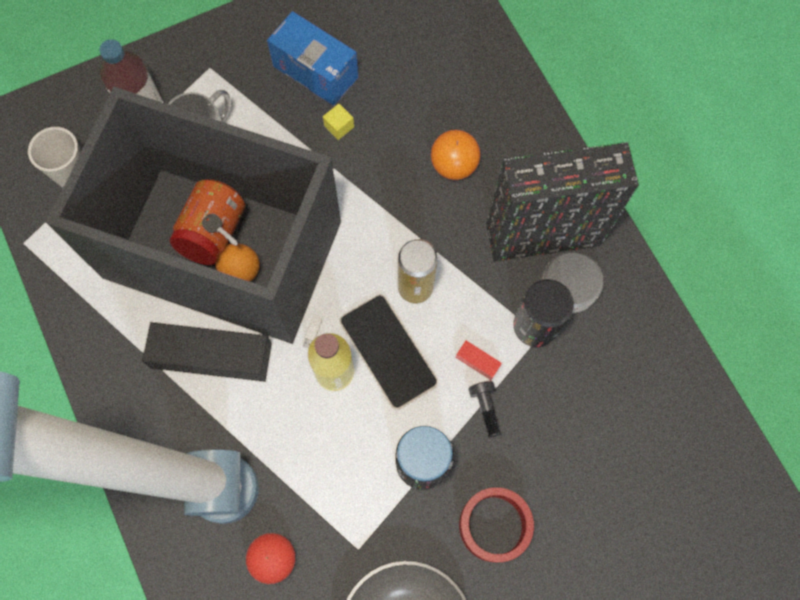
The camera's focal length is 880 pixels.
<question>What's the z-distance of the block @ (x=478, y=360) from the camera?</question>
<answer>The depth is 124 cm.</answer>
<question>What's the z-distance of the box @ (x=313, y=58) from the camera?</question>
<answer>I'd estimate 132 cm.</answer>
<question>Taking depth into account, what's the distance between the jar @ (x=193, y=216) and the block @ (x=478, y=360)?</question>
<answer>Somewhere around 44 cm.</answer>
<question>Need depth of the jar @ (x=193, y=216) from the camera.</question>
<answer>I'd say 120 cm.</answer>
